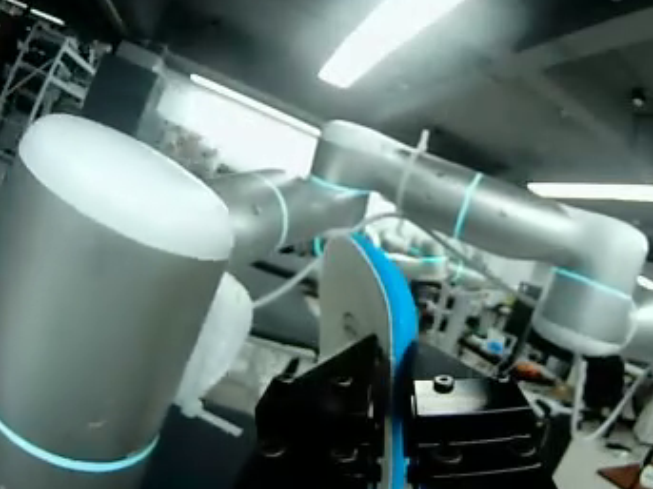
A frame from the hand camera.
**Question:** What's the depth of the spot at (494, 44) in this frame? No need to be exact.
**Answer:** The spot at (494, 44) lies at roughly 2.6 meters from the camera.

**Question:** Estimate the camera's range to the spot at (556, 56). No need to be exact.
**Answer:** The spot at (556, 56) appears at a camera distance of 2.1 meters.

**Question:** Which of the spot at (223, 61) or the spot at (208, 427) is the shorter distance from the camera?
**Answer:** Out of the spot at (223, 61) and the spot at (208, 427), closest to the camera is the spot at (208, 427).

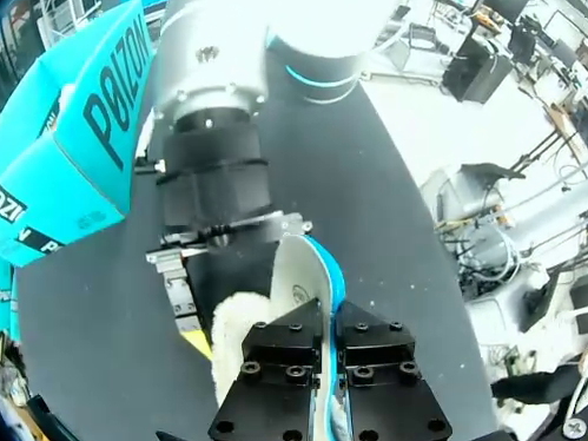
**Question:** Estimate the camera's range to the spot at (434, 156). No need to be exact.
**Answer:** The spot at (434, 156) appears at a camera distance of 1.3 meters.

**Question:** Which of the spot at (352, 257) or the spot at (375, 342) is the shorter distance from the camera?
**Answer:** Out of the spot at (352, 257) and the spot at (375, 342), closest to the camera is the spot at (375, 342).

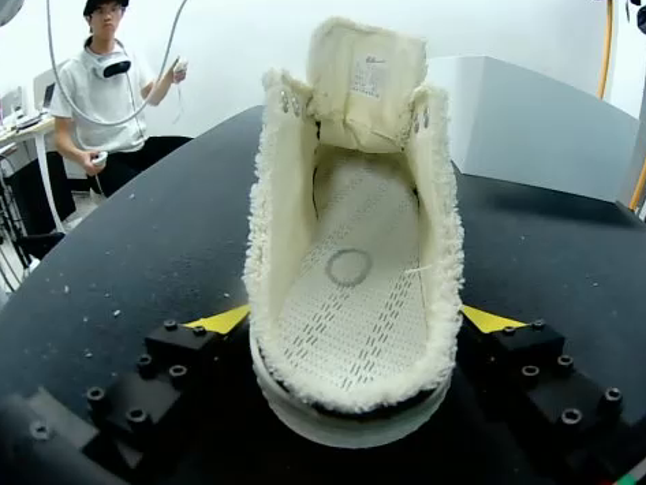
**Question:** Estimate the camera's range to the spot at (511, 89). No need to be exact.
**Answer:** The spot at (511, 89) appears at a camera distance of 0.2 meters.

**Question:** Which of the spot at (230, 29) or the spot at (527, 342) is the shorter distance from the camera?
**Answer:** Out of the spot at (230, 29) and the spot at (527, 342), closest to the camera is the spot at (527, 342).

